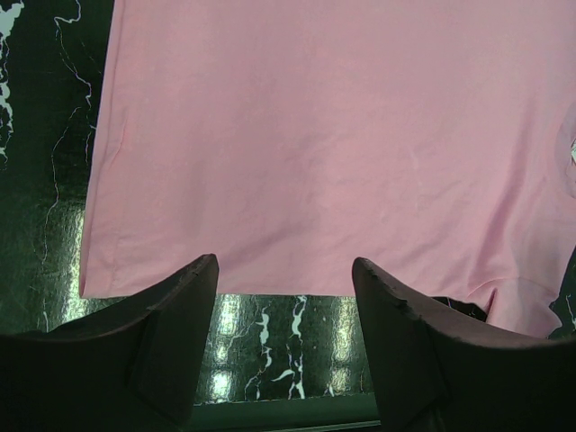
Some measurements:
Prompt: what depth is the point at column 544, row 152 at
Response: approx. 18.6 in

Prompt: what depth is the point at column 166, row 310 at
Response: approx. 3.5 in

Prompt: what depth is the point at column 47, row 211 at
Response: approx. 10.7 in

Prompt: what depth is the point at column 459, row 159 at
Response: approx. 16.5 in

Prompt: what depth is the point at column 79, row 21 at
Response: approx. 10.9 in

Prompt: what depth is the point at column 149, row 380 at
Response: approx. 3.2 in

